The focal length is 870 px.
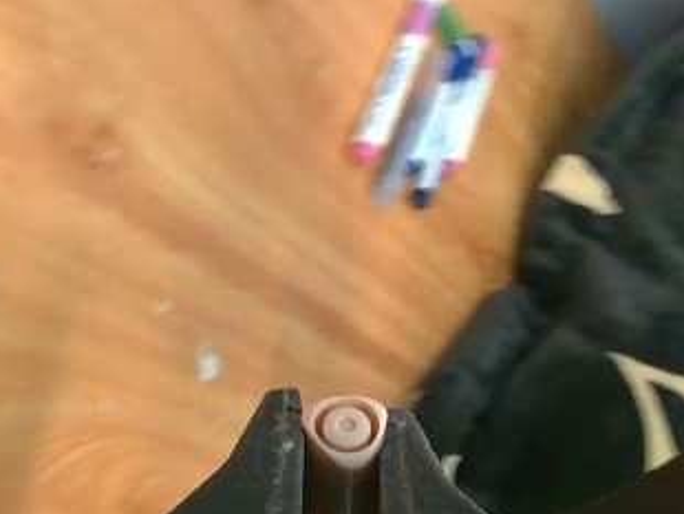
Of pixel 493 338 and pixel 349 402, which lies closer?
pixel 349 402

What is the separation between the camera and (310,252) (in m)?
0.362

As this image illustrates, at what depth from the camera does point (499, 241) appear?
1.780 ft

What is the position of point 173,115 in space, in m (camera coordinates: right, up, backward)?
(-0.058, 0.048, -0.300)

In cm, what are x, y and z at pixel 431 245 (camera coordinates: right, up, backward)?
(4.7, 0.5, -46.0)

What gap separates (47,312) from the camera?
0.244 meters

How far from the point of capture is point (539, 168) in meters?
0.626

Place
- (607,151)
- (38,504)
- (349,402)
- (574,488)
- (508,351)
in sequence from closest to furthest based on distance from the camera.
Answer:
(349,402) → (38,504) → (574,488) → (508,351) → (607,151)

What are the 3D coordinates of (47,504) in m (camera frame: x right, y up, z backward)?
(-0.082, -0.069, -0.235)

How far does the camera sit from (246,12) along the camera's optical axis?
1.125ft

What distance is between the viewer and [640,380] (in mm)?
438

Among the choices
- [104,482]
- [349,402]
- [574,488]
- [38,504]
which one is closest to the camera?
[349,402]

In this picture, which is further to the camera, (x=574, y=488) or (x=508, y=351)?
(x=508, y=351)

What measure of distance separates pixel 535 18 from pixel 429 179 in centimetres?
26.5

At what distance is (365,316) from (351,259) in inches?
1.07

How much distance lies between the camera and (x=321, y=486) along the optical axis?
122mm

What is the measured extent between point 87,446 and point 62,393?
0.018 meters

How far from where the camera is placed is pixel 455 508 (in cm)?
9.6

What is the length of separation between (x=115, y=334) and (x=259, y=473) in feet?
0.554

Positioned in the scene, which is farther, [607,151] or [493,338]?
[607,151]

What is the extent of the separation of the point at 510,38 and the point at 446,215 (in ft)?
0.608

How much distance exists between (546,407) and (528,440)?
0.063ft

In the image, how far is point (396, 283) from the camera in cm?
42.3
